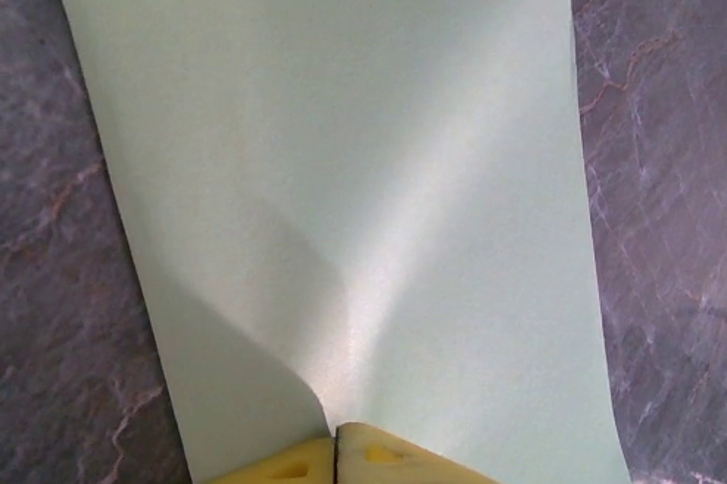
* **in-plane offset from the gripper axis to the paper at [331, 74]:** 2 mm left / 57 mm up
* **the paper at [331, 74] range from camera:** 85 mm
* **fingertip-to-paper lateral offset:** 2 mm left
